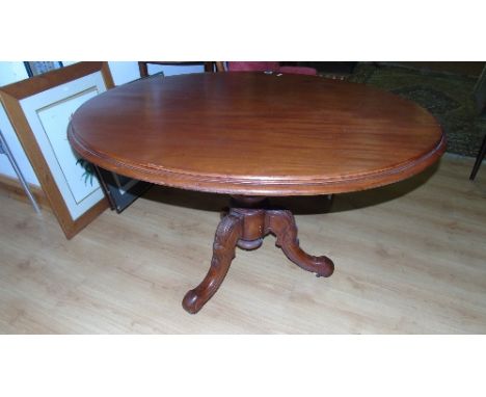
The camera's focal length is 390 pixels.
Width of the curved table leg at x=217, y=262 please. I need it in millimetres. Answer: About 85 mm.
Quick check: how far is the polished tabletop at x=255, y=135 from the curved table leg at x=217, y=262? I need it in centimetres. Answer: About 66.9 cm.
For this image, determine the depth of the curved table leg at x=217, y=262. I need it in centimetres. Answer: About 170.0 cm.
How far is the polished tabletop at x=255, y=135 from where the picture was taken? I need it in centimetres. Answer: About 126.5 cm.
